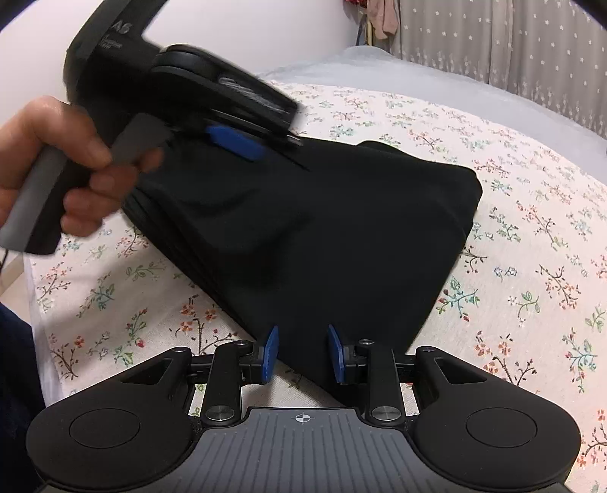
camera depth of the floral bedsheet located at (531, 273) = 0.191 meters.
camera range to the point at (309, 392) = 0.149 meters.
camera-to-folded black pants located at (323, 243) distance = 0.216 meters.
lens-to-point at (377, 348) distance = 0.092 meters.
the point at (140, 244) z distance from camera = 0.266 meters.
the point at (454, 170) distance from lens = 0.249 meters.
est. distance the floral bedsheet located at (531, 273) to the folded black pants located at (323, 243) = 0.191 meters.
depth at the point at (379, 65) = 0.911 meters.
